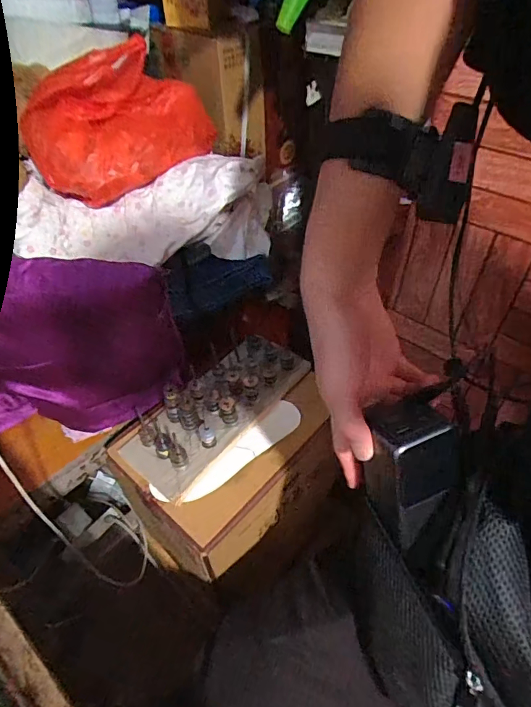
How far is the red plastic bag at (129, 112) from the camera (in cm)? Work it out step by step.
Endpoints: (34, 164), (189, 84)
Real size ≈ 25.1 cm
Size in the image = sqrt((189 - 34)^2 + (164 - 84)^2) = 174 px
Focal length ≈ 450 px
Distance from the camera = focal length * real size / size in the image = 450 * 25.1 / 174 = 64.9 cm
